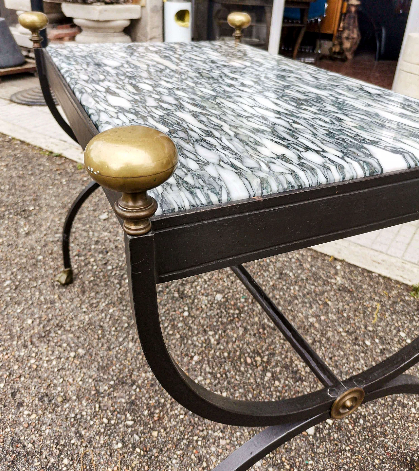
> Estimate depth: the stone planter at (101,21). Reply in plain English.
300cm from the camera.
> Find which of the surface at (44,249) and the surface at (116,329) lies farther from the camera. Reply in plain English.
The surface at (44,249) is further away.
> which is nearer, the surface at (260,225) or the curved iron leg at (67,232)
Reply in plain English.
Looks like the surface at (260,225).
